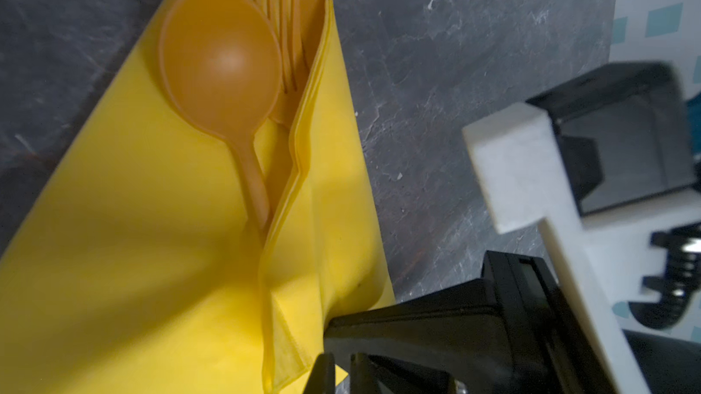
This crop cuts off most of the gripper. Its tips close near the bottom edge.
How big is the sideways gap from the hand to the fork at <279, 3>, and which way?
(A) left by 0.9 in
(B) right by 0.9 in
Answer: A
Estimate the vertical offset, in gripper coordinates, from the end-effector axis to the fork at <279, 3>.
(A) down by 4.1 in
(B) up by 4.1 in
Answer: B
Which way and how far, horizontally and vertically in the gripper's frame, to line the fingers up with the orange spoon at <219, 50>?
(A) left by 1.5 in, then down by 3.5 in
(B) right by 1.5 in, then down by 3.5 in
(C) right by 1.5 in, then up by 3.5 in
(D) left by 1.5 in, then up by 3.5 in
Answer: D
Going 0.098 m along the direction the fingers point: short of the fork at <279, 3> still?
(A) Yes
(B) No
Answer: B
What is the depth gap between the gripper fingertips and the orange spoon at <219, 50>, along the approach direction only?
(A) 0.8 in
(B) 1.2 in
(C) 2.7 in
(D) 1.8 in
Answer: D
